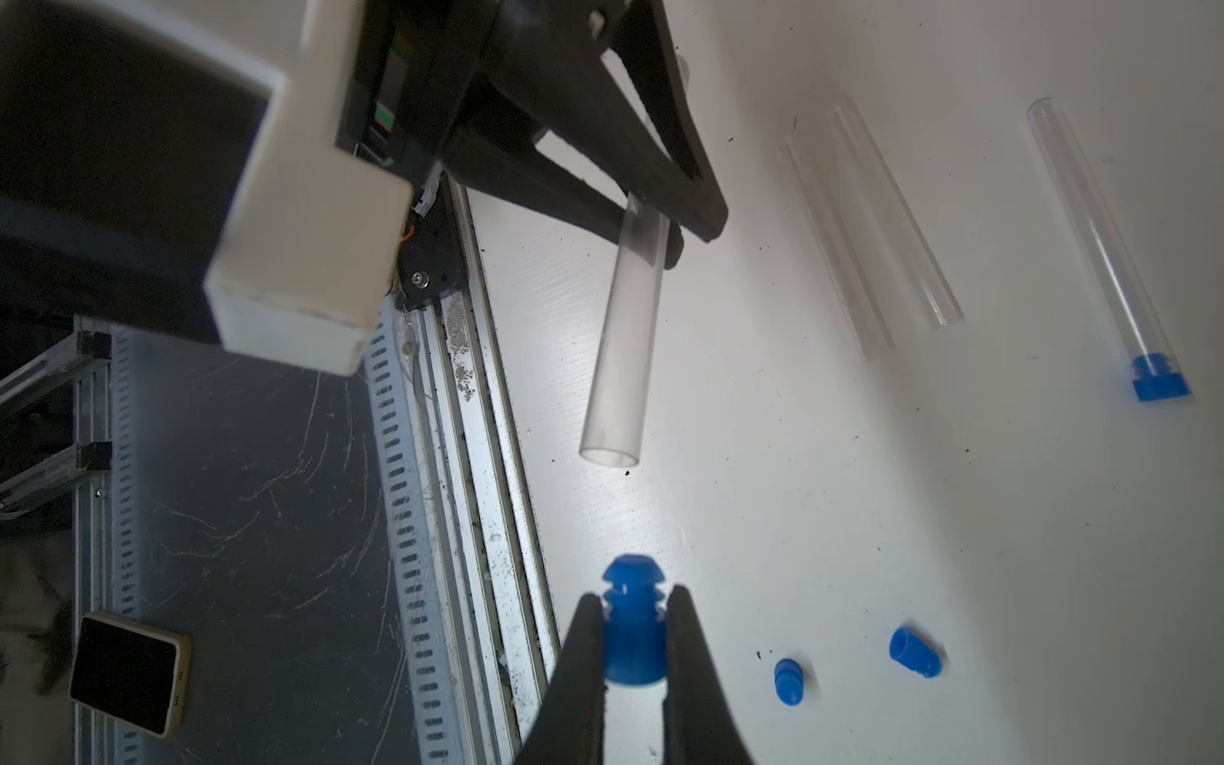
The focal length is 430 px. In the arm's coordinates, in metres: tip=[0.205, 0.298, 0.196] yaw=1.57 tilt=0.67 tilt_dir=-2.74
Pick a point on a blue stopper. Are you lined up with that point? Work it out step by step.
Blue stopper: pixel (632, 635)
Where the gripper would land if lowered vertically: (624, 619)
Gap right in the picture ~ 0.004 m
Gap up in the picture ~ 0.000 m
Picture right, in the arm's axes = (cos(yaw), sin(yaw)) = (cos(1.57), sin(1.57)) = (0.001, 1.000)
Picture up, in the arm's axes = (-sin(yaw), cos(yaw)) = (-1.000, 0.001)
Move = gap right * picture right + gap up * picture up = 0.004 * (0.001, 1.000) + 0.000 * (-1.000, 0.001) = (0.000, 0.004) m
Goal = tip + move = (0.205, 0.298) + (0.000, 0.004) = (0.205, 0.302) m
Distance to move = sqrt(0.000**2 + 0.004**2) = 0.004 m
Lined up (within 0.02 m)? 0.004 < 0.02, so yes
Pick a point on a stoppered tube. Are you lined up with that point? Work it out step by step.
Stoppered tube: pixel (1101, 243)
Where the gripper would land if lowered vertically: (624, 619)
Gap right in the picture ~ 0.207 m
Gap up in the picture ~ 0.136 m
Picture right, in the arm's axes = (cos(yaw), sin(yaw)) = (cos(1.57), sin(1.57)) = (0.001, 1.000)
Picture up, in the arm's axes = (-sin(yaw), cos(yaw)) = (-1.000, 0.001)
Move = gap right * picture right + gap up * picture up = 0.207 * (0.001, 1.000) + 0.136 * (-1.000, 0.001) = (-0.136, 0.207) m
Goal = tip + move = (0.205, 0.298) + (-0.136, 0.207) = (0.069, 0.505) m
Distance to move = sqrt((-0.136)**2 + 0.207**2) = 0.248 m
Lined up (within 0.02 m)? 0.248 >= 0.02, so no
